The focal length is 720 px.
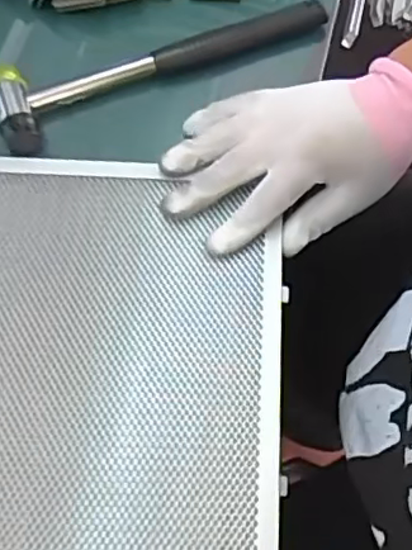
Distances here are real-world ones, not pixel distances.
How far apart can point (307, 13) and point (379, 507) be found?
336mm

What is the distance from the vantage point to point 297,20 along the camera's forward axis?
502mm

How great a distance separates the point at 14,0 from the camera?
1.794ft

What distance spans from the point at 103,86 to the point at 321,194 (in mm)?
171

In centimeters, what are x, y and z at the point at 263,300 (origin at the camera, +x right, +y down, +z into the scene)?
(3.7, 1.5, 44.8)

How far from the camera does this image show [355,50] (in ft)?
2.247

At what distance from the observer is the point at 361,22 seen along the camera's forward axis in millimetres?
688

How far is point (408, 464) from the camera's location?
30.6cm

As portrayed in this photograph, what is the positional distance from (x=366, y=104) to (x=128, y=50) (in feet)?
0.685

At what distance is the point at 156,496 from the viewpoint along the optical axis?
0.425m

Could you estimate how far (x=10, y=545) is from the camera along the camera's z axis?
408 millimetres

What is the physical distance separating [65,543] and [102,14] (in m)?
0.360

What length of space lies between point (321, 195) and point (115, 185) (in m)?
0.133

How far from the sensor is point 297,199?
436mm

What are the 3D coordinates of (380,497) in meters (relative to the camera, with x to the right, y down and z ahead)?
(0.085, 0.106, 0.348)

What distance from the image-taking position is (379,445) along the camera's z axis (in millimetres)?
356

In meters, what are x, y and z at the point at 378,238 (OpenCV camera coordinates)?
(0.158, -0.034, 0.641)
